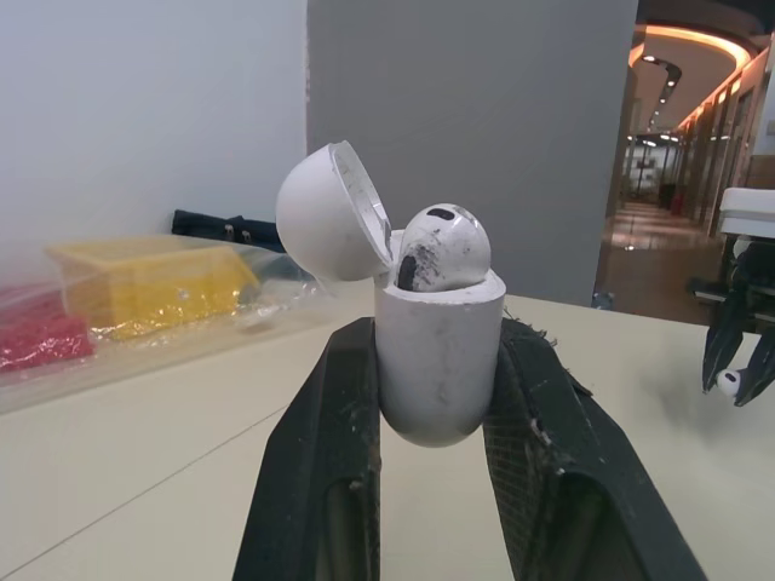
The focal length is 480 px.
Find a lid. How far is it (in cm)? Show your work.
Position in the image: (332, 218)
Edge pixels: (303, 160), (357, 279)
Span in the image = √((357 - 303)² + (279 - 160)²) = 131 px
Physical span ≈ 2.0 cm
Depth = focal length × physical span / span in the image = 480 × 2.0 / 131 = 7.3 cm
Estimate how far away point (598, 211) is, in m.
0.81
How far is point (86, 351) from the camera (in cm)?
40.2
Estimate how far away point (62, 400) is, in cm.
35.4
